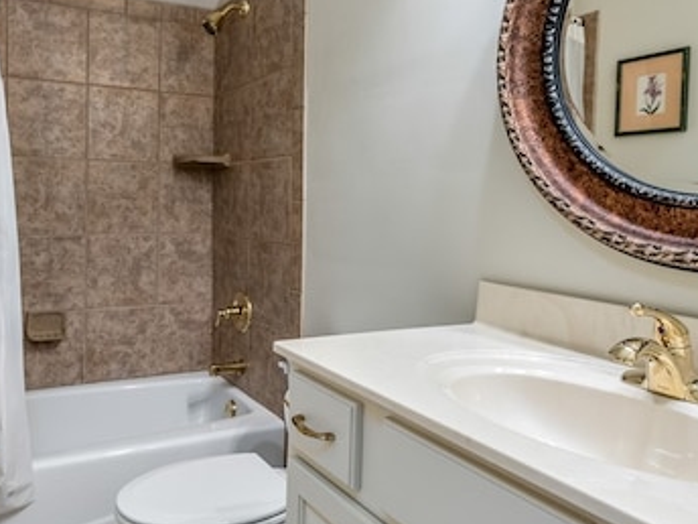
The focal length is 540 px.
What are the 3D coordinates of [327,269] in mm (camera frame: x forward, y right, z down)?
(1793, -83, 18)

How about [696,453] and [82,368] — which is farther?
[82,368]

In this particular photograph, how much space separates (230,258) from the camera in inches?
94.3

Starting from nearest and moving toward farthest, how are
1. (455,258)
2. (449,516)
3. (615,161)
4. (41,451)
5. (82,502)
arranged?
(449,516)
(615,161)
(455,258)
(82,502)
(41,451)

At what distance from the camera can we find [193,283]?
2.55 m

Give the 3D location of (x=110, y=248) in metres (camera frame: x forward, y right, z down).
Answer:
(2.31, -1.09, -0.06)

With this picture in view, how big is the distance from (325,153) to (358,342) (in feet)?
2.84

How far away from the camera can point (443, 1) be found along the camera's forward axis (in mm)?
1349

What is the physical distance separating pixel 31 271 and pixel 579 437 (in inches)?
81.4

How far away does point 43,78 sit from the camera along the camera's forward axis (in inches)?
80.7

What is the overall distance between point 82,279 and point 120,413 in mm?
619

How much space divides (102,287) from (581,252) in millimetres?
1938

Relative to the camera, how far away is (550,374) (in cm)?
100

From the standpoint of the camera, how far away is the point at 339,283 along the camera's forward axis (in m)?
1.74

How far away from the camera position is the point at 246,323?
2.24m

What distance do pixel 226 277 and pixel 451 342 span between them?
151 cm

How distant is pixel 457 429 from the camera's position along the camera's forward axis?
705mm

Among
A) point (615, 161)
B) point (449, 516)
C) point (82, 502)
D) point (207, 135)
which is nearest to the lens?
point (449, 516)

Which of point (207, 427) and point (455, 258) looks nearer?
point (455, 258)

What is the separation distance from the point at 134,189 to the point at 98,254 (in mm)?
341

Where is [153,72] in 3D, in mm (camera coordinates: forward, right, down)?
(2331, -906, -881)

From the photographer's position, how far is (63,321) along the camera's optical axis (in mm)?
2208

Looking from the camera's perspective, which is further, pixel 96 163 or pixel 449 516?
pixel 96 163
